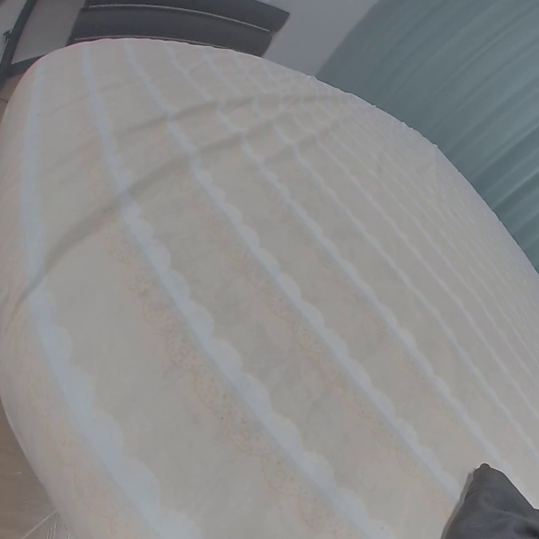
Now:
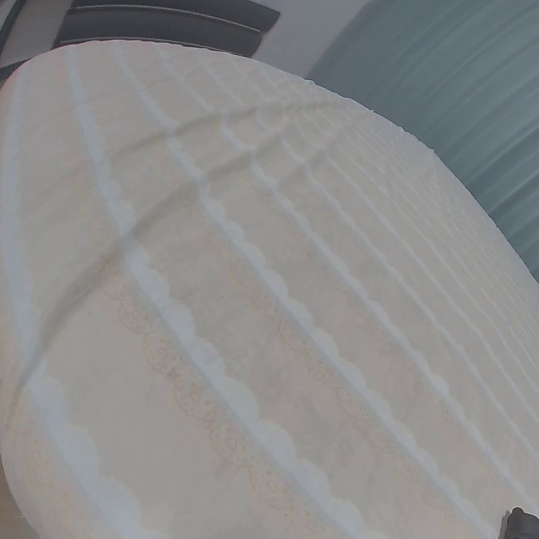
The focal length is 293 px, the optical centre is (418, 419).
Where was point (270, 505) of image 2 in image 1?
[209, 407]
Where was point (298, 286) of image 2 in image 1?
[270, 239]
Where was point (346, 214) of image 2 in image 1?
[329, 188]
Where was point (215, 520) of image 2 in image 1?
[155, 410]
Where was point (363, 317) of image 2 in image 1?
[331, 270]
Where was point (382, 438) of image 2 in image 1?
[334, 371]
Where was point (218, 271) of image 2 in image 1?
[198, 222]
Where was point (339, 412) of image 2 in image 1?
[292, 342]
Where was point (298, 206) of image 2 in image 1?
[282, 178]
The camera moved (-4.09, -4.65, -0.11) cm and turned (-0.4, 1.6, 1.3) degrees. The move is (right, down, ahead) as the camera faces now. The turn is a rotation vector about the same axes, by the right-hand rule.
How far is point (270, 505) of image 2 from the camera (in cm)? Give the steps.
Same point in image 1: (209, 407)
Lens distortion: too large to triangulate
Depth by eye ≈ 13.1 cm
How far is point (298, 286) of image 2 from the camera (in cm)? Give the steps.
Same point in image 1: (270, 239)
Lens distortion: too large to triangulate
Depth by eye ≈ 19.8 cm
